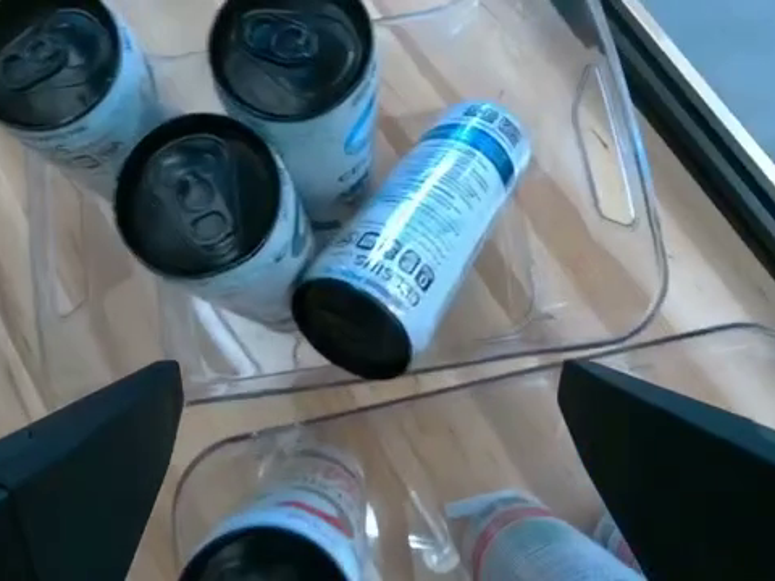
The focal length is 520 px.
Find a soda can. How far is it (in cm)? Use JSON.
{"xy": [209, 210], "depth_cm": 16.2}
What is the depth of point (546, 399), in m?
0.297
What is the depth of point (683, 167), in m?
0.310
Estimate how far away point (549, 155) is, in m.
0.319
